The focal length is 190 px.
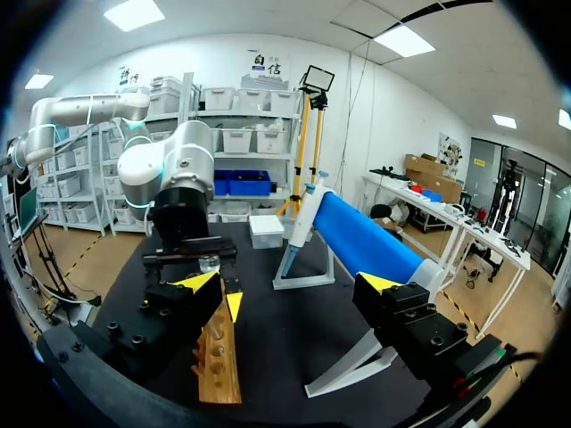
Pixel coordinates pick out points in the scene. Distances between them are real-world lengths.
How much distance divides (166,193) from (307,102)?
67.79 inches

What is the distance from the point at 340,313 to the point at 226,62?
2.634m

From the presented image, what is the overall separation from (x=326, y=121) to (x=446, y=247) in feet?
6.805

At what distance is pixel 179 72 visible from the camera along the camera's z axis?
1.622 meters

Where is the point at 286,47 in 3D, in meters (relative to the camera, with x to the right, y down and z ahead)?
(-0.034, -2.121, 1.812)

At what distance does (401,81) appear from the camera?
2.289m

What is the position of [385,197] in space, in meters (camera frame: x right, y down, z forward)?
(1.629, -0.184, 2.889)

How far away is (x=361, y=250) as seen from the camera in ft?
0.685

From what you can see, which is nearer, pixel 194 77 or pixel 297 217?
pixel 297 217

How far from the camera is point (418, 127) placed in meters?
2.678

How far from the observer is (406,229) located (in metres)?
2.671

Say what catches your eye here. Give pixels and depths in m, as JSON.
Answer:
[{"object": "pipette", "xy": [299, 224], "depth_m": 0.337}]

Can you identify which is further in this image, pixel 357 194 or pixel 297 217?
pixel 357 194

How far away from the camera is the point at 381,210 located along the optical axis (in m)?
1.742

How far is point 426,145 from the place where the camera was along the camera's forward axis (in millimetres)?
2859

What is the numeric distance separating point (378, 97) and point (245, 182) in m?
2.413

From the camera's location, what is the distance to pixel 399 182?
1.902 metres

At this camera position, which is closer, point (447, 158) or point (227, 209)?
point (227, 209)
